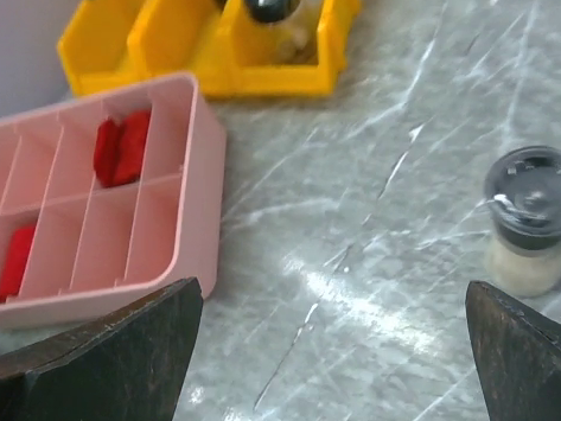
> Teleop check — nudging the hand 6 inches forward, would it still be short of the black-capped bottle at [273, 1]? Return JSON.
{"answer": true}
> distance left right from fingers to the spice jar at [536, 185], in inches? Return JSON. Count right as positive.
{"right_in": 4.7}
> Give the along-axis distance from the fingertip plane to the spice jar at [536, 185]. In inches, please. Return JSON.
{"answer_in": 4.8}
